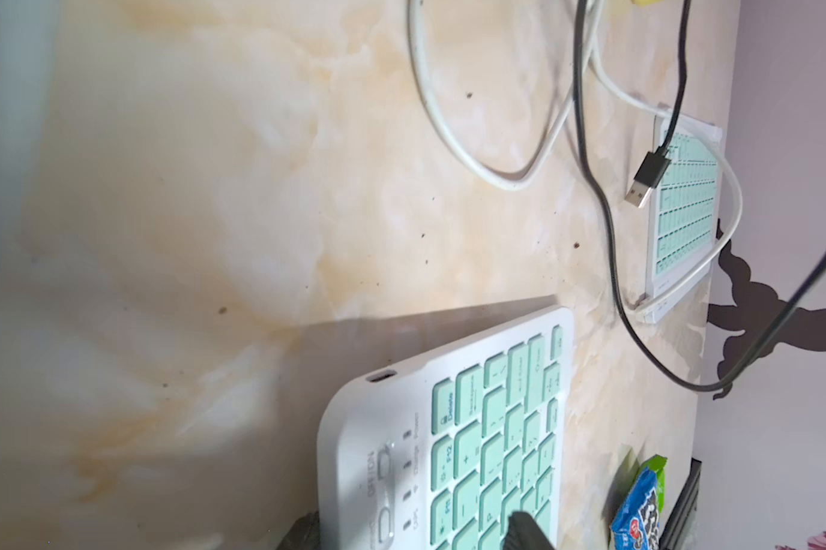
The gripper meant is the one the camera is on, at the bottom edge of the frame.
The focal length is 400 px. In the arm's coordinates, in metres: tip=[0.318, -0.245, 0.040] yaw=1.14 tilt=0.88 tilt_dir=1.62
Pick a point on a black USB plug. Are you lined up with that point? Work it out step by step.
Black USB plug: at (651, 169)
Spot straight below the gripper: (387, 524)
Offset right in the picture: about 0.215 m
Offset up in the picture: about 0.113 m
Picture right, in the arm's axes = (cos(yaw), sin(yaw)) = (cos(1.14), sin(1.14)) = (0.418, 0.909)
Picture up, in the arm's axes = (-sin(yaw), cos(yaw)) = (-0.909, 0.418)
Move = offset right * picture right + offset up * picture up = 0.215 * (0.418, 0.909) + 0.113 * (-0.909, 0.418) = (-0.013, 0.243) m
Target = tip + move = (0.318, -0.245) + (-0.013, 0.243) = (0.305, -0.002) m
Length of the move = sqrt((-0.013)^2 + 0.243^2) = 0.243 m
Lined up (within 0.02 m)? 0.243 >= 0.02, so no
